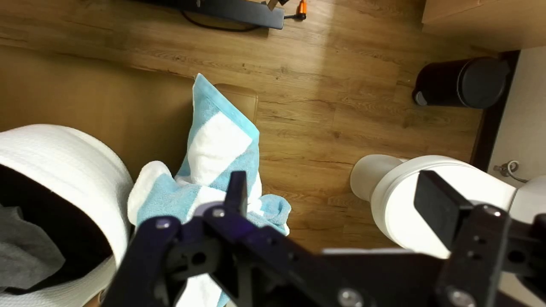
> In three-dimensional space, how far apart are the black bin located at column 461, row 83 and the toilet located at column 396, row 204?
A: 28.9 centimetres B: 55.6 centimetres
B
> Depth to the dark grey cloth, please.
A: 62.6 centimetres B: 99.8 centimetres
A
> Ignore everything else; how wide is the black bin?
A: 8.8 centimetres B: 18.5 centimetres C: 4.2 centimetres D: 2.0 centimetres
B
> If I'm looking through this camera, how far away is the toilet?
A: 449.3 centimetres B: 277.3 centimetres C: 171.2 centimetres D: 105.7 centimetres
D
